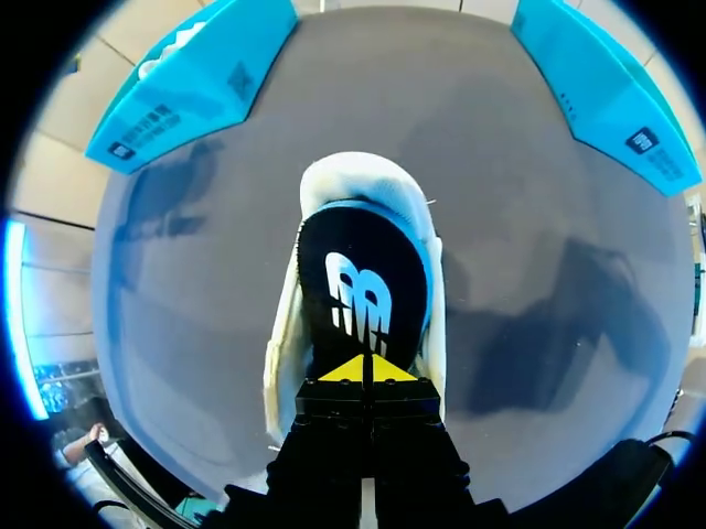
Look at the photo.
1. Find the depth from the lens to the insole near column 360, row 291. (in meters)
Depth: 0.091 meters.
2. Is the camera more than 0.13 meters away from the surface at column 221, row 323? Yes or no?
yes
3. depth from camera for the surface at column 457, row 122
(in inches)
Around 7.2 inches.
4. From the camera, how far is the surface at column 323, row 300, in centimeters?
The depth is 10.0 centimeters.
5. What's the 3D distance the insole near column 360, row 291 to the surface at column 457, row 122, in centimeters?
Roughly 20.2 centimeters in a straight line.
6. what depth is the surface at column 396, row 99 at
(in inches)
Around 7.6 inches.
